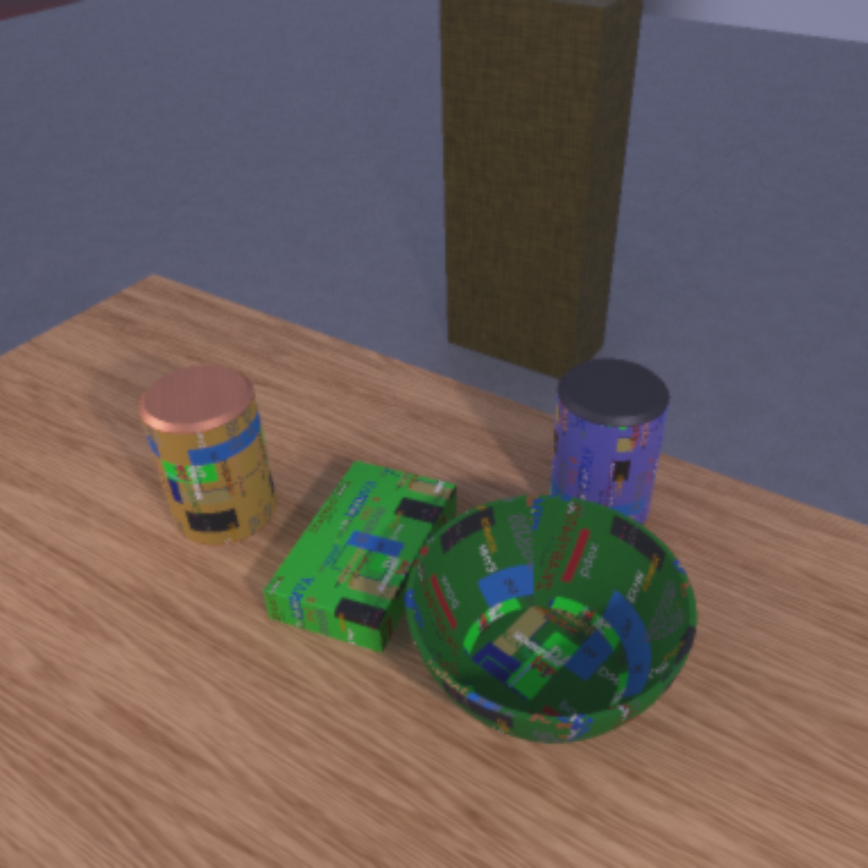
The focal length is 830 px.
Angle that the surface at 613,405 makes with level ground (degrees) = 1
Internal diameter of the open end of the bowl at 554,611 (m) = 0.15
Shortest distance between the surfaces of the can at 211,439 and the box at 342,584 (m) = 0.04
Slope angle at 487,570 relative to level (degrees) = 61
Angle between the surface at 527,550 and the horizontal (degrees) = 64
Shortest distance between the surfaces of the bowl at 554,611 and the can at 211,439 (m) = 0.15
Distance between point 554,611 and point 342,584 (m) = 0.14
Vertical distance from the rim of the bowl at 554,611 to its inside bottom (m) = 0.07
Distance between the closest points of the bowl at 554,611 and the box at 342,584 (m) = 0.03
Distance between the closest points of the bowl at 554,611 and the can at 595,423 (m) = 0.03
